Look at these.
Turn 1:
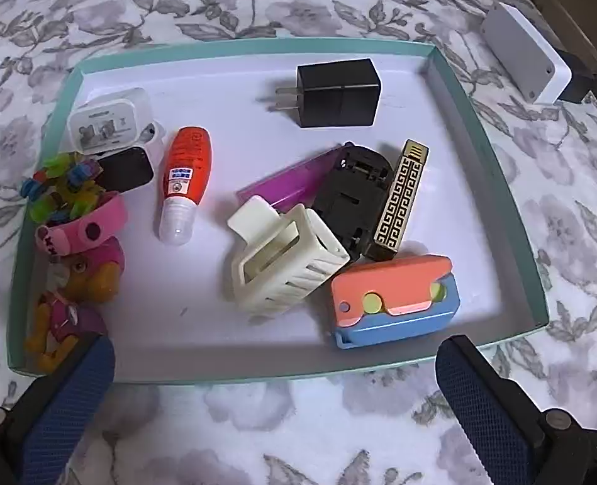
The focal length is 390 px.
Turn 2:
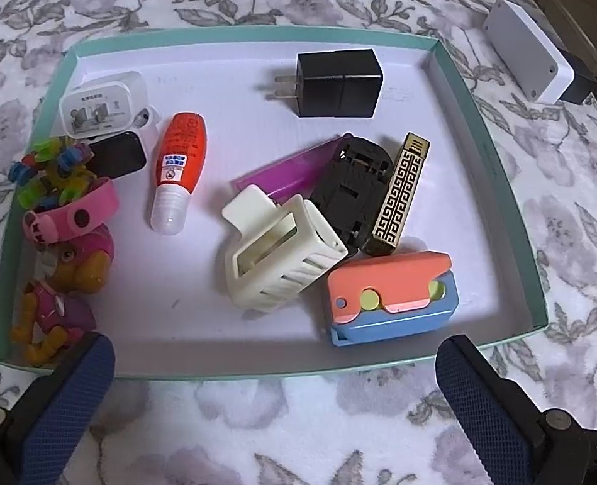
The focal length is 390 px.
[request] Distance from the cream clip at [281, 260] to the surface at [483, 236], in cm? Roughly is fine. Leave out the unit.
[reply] 14
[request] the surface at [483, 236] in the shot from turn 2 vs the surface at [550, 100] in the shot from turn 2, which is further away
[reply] surface at [550, 100] in the shot from turn 2
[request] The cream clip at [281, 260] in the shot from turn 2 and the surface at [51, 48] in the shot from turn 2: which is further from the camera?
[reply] surface at [51, 48] in the shot from turn 2
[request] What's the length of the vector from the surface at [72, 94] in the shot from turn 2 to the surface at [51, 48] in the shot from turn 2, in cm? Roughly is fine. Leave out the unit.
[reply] 17
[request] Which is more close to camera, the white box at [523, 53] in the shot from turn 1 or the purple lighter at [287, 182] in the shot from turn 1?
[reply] purple lighter
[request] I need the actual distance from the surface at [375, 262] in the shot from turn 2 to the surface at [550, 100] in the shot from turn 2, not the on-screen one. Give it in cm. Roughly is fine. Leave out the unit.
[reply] 26
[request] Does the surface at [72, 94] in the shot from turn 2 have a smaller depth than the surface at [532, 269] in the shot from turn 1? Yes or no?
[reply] Yes.
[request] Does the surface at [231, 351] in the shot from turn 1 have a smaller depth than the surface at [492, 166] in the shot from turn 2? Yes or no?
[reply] Yes.
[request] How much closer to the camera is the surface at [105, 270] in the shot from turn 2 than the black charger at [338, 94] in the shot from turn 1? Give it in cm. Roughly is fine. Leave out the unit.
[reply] 6
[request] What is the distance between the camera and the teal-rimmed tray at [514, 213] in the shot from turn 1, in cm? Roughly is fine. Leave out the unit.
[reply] 21
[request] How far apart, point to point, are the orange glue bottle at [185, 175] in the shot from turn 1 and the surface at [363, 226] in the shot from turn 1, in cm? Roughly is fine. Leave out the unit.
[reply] 10
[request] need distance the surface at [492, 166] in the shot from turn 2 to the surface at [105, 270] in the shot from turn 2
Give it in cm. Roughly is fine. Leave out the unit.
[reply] 23
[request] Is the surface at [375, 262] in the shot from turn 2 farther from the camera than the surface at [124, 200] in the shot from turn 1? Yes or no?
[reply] No.
